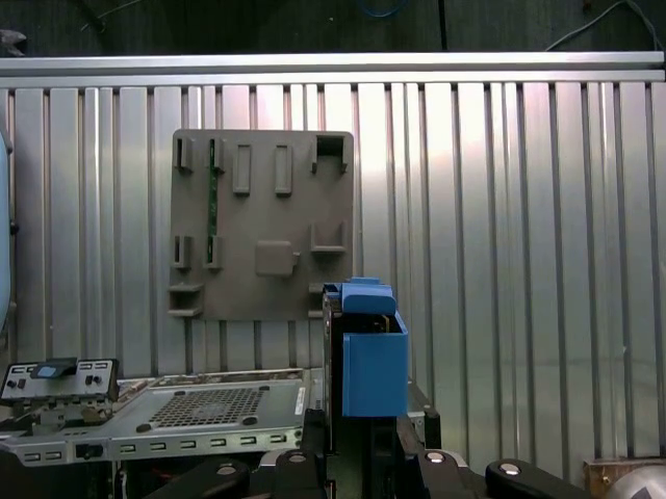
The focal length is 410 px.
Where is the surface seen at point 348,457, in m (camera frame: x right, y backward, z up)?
(0.005, -0.126, -0.063)

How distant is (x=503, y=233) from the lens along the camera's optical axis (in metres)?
0.484

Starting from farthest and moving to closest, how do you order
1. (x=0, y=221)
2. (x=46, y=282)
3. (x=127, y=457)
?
(x=46, y=282) > (x=0, y=221) > (x=127, y=457)

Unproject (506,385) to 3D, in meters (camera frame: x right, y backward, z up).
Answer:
(0.203, -0.481, -0.154)

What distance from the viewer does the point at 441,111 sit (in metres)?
0.485

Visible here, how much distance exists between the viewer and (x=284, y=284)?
46.8cm

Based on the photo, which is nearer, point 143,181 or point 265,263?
point 265,263

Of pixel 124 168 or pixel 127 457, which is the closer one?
pixel 127 457

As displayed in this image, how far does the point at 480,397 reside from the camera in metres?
0.480

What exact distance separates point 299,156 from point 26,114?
31.8 cm

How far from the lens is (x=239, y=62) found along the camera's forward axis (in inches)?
18.75

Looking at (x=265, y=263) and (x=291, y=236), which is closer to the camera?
(x=265, y=263)

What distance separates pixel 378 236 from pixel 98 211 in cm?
32.4

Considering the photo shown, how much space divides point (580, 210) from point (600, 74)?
16.6cm

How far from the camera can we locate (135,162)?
47.2 centimetres

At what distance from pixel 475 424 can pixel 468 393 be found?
0.038m

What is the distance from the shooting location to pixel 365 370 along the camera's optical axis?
0.119m

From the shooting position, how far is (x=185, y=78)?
1.555 feet

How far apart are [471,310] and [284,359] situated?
225mm

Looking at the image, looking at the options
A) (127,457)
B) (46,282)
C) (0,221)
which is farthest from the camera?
(46,282)

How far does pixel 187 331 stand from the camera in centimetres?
47.3

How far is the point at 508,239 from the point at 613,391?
0.725ft

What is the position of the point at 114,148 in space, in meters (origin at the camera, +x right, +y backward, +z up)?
(-0.252, -0.471, 0.123)
